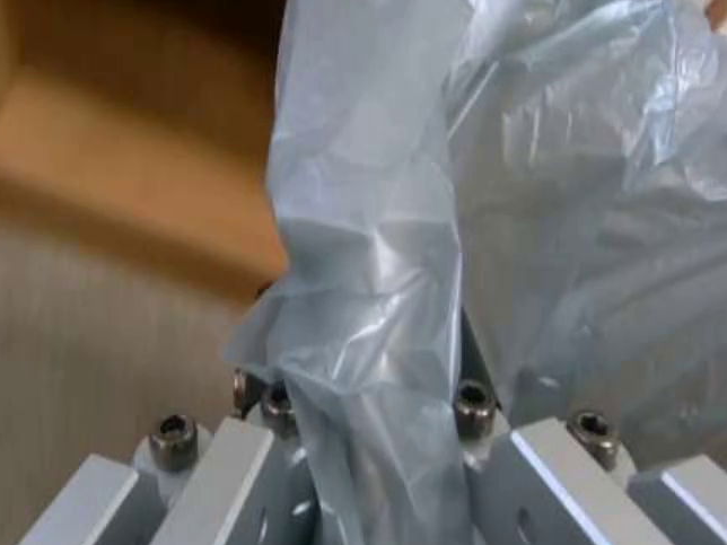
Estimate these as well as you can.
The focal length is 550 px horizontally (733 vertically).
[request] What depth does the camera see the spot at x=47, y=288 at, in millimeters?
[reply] 398 mm
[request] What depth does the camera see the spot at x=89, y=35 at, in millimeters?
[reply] 442 mm
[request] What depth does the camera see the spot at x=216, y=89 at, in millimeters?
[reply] 486 mm
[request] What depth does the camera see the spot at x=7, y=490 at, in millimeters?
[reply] 329 mm
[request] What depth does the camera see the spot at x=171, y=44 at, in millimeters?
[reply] 484 mm
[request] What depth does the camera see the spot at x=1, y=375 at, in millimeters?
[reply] 357 mm
